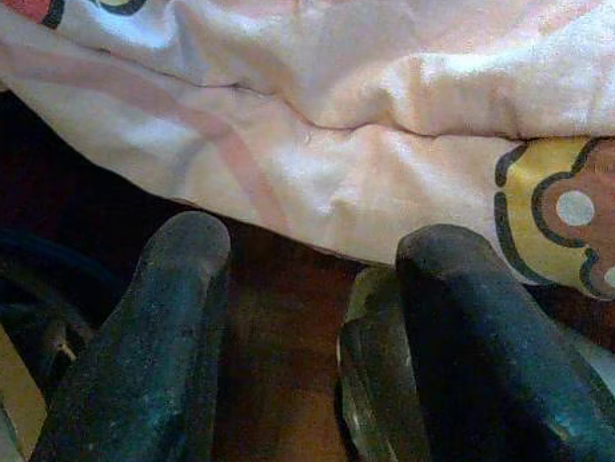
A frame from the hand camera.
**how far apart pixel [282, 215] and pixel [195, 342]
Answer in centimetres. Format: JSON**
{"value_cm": 14.8}

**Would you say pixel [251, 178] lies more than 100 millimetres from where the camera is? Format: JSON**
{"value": true}

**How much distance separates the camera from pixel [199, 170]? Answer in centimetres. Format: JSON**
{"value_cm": 21.3}

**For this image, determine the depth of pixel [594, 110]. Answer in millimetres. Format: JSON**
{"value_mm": 150}

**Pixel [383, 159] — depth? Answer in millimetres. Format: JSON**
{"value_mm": 189}

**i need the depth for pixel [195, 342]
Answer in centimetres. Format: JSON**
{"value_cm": 6.5}

